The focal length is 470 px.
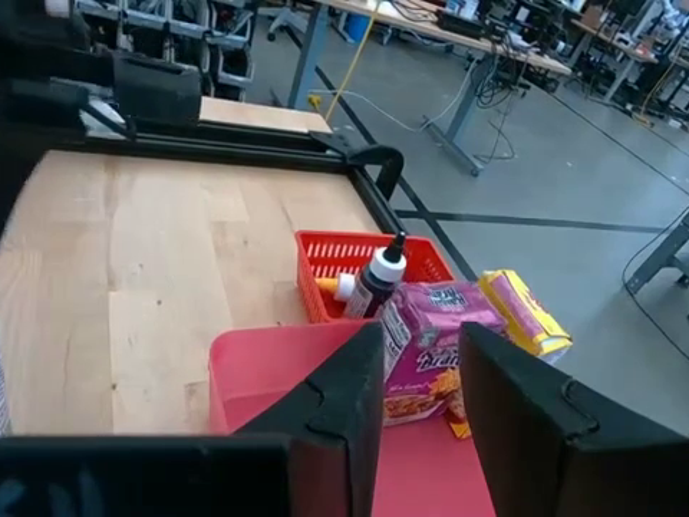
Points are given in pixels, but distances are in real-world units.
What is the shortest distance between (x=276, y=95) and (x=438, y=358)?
2661mm

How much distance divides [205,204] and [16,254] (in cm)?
17.8

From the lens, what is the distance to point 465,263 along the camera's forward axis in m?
2.08

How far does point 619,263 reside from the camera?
257.8 cm

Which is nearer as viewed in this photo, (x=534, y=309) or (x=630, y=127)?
(x=534, y=309)

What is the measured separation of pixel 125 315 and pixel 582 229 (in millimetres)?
2888

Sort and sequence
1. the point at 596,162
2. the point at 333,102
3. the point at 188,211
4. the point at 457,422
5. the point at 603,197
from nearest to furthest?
the point at 457,422 < the point at 188,211 < the point at 333,102 < the point at 603,197 < the point at 596,162

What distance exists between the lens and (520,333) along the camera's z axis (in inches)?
12.61

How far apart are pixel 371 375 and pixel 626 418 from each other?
0.124 feet

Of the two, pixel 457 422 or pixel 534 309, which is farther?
pixel 457 422

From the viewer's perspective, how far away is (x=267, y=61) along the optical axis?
10.276 feet

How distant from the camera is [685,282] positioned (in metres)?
2.64

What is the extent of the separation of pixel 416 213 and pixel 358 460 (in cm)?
227.0

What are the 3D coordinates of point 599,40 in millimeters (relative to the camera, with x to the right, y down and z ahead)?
(2881, -2460, 5074)

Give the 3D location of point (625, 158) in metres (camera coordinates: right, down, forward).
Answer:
(2.625, -0.933, 4.185)

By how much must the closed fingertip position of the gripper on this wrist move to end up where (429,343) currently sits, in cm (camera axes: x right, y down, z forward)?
(3.9, 3.8, 19.7)

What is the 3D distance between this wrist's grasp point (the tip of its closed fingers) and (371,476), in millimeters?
35

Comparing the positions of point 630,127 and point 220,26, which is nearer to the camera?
point 220,26

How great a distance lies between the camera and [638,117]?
5.31 metres

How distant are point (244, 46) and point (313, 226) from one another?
1.74 metres

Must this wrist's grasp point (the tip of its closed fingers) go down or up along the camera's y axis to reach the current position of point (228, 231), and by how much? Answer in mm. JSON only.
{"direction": "up", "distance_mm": 46}

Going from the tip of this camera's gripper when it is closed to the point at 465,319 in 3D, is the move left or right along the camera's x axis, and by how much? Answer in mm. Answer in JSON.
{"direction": "right", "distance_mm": 64}

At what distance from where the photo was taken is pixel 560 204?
115.80 inches

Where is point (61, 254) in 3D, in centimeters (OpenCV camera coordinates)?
(-23.8, -0.3, 40.5)

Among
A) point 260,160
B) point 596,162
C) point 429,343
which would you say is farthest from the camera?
point 596,162

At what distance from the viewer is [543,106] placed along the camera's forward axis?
15.134ft

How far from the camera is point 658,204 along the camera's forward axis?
11.483ft
